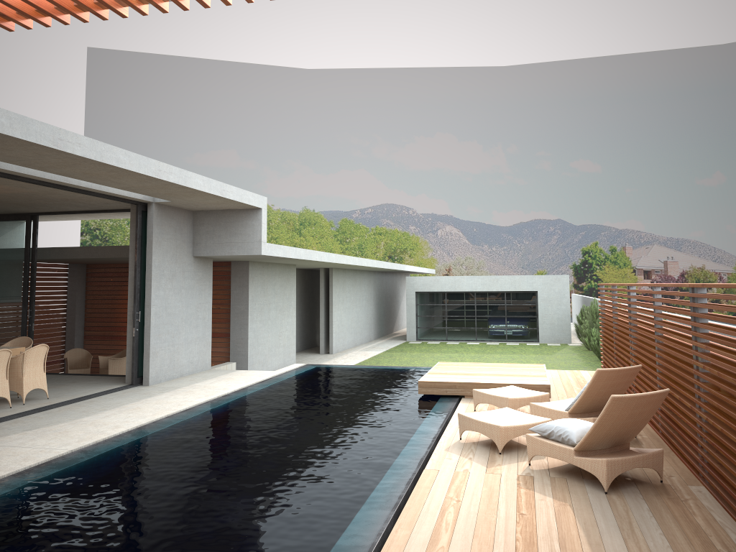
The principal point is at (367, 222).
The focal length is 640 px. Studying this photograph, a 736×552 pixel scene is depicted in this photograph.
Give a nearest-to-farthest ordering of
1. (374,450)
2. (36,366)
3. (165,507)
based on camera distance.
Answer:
(165,507) → (374,450) → (36,366)

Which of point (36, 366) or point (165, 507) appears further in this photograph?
point (36, 366)

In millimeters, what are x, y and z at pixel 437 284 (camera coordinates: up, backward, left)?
(-2679, -27316, -2983)

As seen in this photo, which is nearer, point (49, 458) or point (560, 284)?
point (49, 458)

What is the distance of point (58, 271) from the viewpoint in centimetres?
1649

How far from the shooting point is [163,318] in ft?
38.5

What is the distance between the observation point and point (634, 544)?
4.27m

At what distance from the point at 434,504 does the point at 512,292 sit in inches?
877

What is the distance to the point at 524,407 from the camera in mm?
8985

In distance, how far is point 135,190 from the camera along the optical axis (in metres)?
10.1

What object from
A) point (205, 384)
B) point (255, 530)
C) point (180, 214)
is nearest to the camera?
point (255, 530)

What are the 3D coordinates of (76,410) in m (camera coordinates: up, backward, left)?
(-2.67, -9.02, 4.14)

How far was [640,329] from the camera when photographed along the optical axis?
329 inches

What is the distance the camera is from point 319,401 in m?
9.66

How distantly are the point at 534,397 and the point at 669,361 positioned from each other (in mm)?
1926

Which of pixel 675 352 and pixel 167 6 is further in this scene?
pixel 675 352

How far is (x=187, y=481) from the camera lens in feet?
18.8

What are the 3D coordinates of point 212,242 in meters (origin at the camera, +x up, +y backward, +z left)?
(-0.40, -12.73, 3.12)

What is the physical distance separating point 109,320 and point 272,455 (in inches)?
454

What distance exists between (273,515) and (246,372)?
8190 mm

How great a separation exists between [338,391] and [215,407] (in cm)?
219

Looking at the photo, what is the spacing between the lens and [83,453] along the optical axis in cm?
674

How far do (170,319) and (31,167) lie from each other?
15.3 ft
